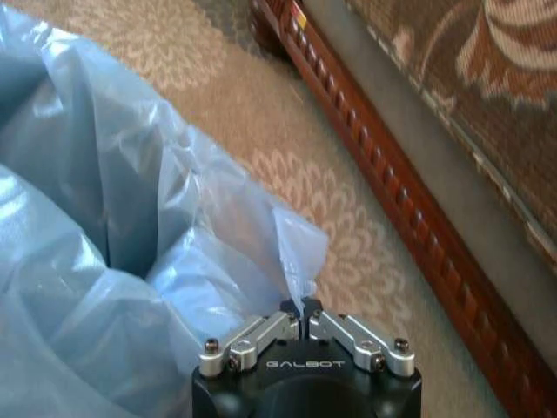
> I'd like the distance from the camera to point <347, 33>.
Approximately 0.552 m.
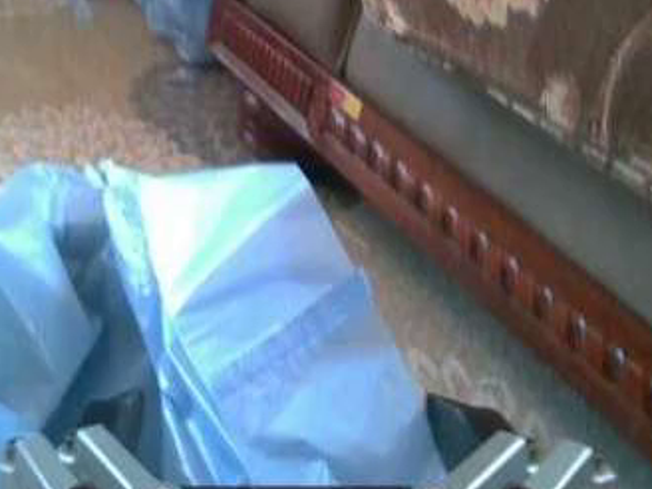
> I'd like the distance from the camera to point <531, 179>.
Approximately 0.690 m.
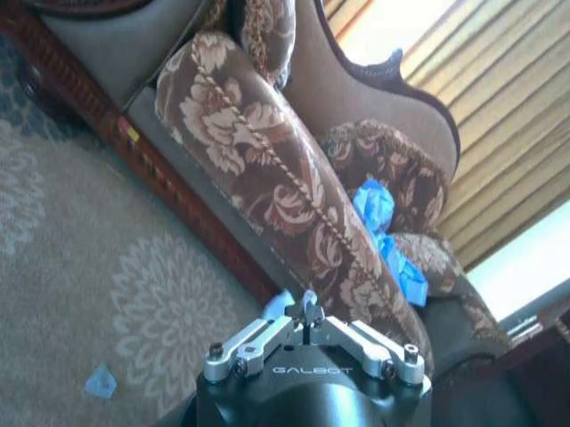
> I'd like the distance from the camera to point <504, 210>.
Approximately 2.758 m.
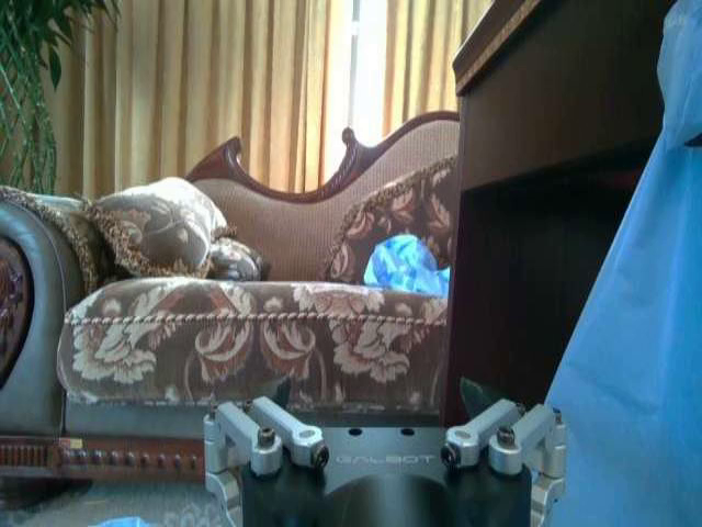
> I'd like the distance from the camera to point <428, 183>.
Approximately 1.567 m.
